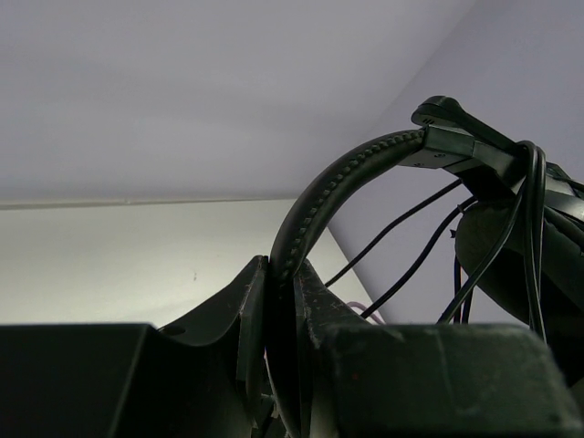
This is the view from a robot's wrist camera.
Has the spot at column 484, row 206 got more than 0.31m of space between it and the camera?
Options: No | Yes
No
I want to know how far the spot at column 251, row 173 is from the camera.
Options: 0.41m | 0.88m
0.88m
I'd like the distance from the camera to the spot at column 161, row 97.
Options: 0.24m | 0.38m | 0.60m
0.60m
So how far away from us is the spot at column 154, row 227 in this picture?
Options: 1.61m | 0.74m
0.74m
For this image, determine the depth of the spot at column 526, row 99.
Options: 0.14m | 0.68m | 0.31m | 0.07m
0.68m
